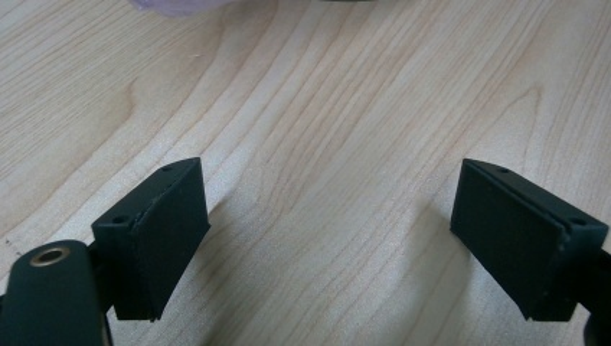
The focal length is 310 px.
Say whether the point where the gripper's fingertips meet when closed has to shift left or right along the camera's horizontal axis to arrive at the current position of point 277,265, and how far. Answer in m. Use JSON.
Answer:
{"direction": "left", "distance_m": 0.018}

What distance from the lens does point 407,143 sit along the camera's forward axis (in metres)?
0.115

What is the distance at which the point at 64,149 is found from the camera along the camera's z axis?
11.3 cm

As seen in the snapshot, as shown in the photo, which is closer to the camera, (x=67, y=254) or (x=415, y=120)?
(x=67, y=254)

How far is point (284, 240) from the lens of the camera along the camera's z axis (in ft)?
0.325

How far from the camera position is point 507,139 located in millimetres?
116

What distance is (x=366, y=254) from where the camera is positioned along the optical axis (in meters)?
0.097

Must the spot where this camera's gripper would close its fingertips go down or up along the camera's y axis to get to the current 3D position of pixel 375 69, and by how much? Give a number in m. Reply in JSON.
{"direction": "up", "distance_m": 0.045}

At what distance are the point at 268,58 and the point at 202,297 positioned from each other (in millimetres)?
96

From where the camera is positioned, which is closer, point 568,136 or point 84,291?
point 84,291

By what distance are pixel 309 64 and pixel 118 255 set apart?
101 millimetres

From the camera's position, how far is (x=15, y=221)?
0.333 feet

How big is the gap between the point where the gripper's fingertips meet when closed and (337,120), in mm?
23

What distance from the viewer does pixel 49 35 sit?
13.8 centimetres

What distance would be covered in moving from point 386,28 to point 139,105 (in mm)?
111

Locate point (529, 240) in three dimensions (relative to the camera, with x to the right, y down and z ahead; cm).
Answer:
(4.5, 1.3, 6.3)

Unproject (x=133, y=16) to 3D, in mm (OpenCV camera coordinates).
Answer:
(-80, -73, 144)

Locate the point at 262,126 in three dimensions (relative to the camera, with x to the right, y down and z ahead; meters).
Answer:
(-0.016, -0.018, 0.118)

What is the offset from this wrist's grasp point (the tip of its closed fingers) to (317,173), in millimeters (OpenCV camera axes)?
(-6, -2, -2)

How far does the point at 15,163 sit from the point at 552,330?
0.178 m

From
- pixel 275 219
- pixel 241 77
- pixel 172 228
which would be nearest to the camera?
pixel 172 228

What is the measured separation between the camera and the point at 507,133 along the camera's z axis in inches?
4.60

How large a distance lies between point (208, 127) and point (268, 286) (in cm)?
6.2

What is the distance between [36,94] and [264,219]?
0.353 feet

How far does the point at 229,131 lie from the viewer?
11.7cm

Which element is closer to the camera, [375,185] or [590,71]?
[375,185]

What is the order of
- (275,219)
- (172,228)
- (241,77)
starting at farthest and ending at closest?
(241,77) → (275,219) → (172,228)
